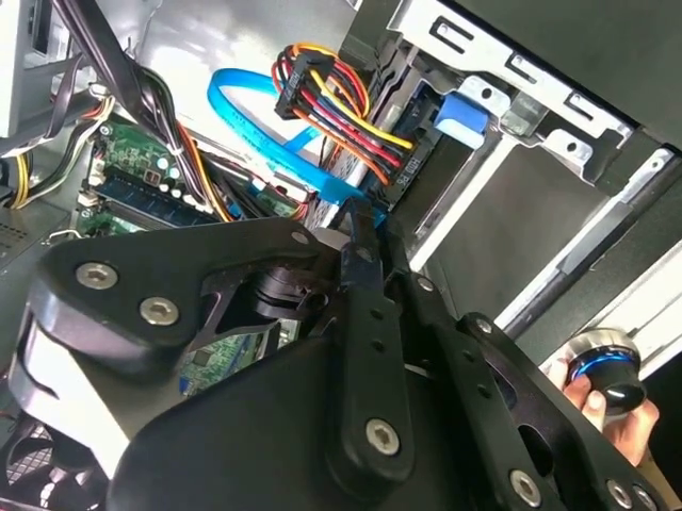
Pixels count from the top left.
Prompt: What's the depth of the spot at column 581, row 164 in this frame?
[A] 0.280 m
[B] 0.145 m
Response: B

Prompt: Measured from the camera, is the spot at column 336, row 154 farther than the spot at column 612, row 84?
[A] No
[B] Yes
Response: B

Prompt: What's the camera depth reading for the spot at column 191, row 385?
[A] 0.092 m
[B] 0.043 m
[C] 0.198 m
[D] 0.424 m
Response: D

